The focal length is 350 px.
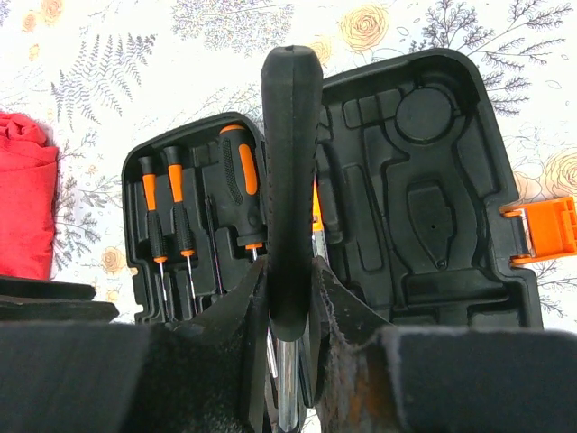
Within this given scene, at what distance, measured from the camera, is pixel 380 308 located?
24.7cm

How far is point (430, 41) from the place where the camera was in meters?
0.252

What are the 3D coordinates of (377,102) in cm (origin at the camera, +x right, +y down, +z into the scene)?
(6.1, -8.5, 25.3)

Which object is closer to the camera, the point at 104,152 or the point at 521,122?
the point at 521,122

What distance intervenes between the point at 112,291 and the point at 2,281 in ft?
0.332

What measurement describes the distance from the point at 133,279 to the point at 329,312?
268mm

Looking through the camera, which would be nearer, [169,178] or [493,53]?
[493,53]

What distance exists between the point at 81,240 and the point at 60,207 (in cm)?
4.9

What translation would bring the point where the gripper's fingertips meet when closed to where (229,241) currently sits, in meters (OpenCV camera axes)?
(-0.048, -0.002, 0.131)

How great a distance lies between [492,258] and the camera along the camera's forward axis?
0.217 m

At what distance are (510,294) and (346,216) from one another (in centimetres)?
11.4

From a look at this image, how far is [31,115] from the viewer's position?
1.348 ft

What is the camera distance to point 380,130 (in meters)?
0.250

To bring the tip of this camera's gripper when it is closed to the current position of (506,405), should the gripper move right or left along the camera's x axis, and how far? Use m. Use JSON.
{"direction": "right", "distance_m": 0.019}

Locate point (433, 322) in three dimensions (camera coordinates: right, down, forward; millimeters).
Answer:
(93, 67, 232)

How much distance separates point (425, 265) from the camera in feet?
0.784

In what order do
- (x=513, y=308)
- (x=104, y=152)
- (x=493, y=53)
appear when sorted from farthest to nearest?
(x=104, y=152) → (x=493, y=53) → (x=513, y=308)

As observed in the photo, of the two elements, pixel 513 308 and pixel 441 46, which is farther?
pixel 441 46

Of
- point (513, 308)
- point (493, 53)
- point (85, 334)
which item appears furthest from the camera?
point (493, 53)

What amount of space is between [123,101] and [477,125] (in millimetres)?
327

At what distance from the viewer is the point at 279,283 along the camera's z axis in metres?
0.120

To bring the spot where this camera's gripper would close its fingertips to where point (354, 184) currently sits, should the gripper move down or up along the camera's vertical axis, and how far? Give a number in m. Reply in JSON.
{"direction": "up", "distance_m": 0.045}

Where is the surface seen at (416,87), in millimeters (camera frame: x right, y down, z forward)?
(86, -91, 241)

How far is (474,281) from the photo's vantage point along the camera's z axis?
0.747 ft

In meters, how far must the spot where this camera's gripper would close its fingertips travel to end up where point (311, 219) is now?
0.042

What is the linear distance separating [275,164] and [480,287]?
0.617ft

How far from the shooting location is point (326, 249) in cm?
25.6
